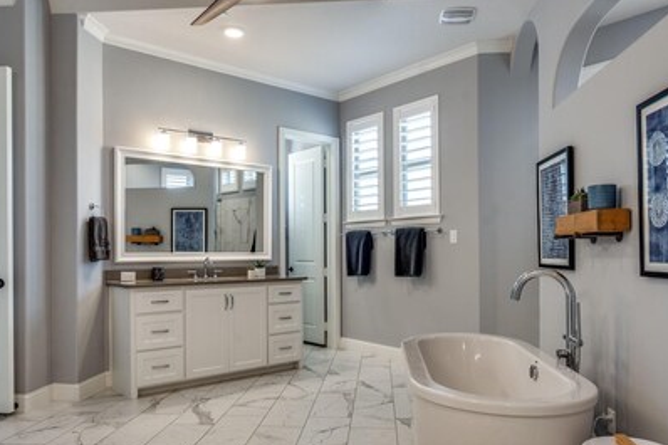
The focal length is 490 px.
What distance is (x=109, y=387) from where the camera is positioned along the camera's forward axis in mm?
3900

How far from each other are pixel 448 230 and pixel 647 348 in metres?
2.59

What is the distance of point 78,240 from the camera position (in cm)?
367

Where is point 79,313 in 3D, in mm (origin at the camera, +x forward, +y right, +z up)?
(3638, -1854, -671)

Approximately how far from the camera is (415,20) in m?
3.94

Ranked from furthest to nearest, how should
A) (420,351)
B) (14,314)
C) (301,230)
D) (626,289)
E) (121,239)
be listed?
(301,230), (121,239), (14,314), (420,351), (626,289)

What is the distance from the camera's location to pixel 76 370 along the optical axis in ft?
11.8

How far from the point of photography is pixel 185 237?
14.7 ft

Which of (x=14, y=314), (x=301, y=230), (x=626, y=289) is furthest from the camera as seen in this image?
(x=301, y=230)

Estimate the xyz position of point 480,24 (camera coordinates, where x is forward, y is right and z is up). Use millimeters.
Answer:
(3990, 1191, 1587)

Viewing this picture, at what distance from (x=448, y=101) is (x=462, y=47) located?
469mm

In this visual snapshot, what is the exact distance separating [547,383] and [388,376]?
2.14 m

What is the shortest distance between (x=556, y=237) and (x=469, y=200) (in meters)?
1.65

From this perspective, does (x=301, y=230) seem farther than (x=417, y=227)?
Yes

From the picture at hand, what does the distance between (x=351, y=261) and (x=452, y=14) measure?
99.4 inches

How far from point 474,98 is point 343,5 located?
144cm

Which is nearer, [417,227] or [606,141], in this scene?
[606,141]

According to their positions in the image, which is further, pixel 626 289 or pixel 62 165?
pixel 62 165

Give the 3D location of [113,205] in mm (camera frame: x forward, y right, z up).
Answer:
(4113, -1802, 128)

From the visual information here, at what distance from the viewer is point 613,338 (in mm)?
2217

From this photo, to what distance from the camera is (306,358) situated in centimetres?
498

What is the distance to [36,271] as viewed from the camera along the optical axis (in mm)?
3478

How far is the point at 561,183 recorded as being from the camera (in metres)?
2.73
